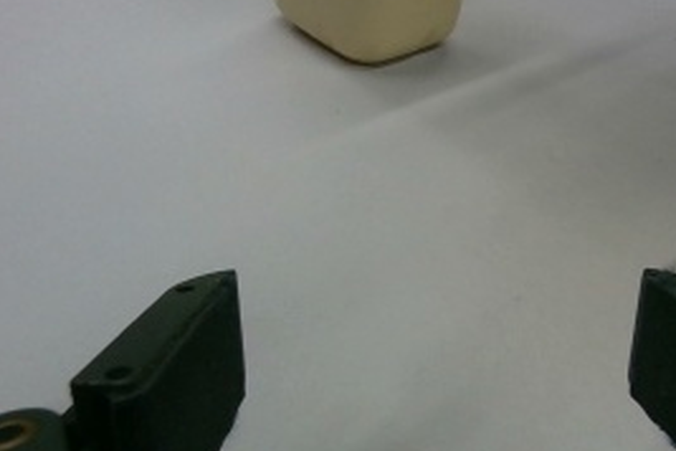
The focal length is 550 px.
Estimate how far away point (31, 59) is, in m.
0.247
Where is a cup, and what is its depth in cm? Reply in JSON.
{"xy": [375, 6], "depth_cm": 25.6}
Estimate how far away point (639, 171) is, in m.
0.260
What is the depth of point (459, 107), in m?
0.275
